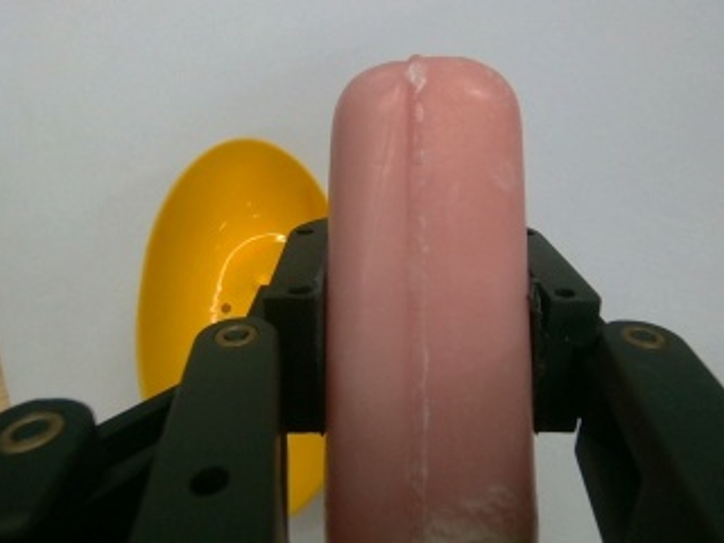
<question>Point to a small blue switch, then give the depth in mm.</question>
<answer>I'd need a view that shows the small blue switch, and this one doesn't.</answer>
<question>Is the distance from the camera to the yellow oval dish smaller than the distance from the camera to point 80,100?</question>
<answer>Yes.</answer>
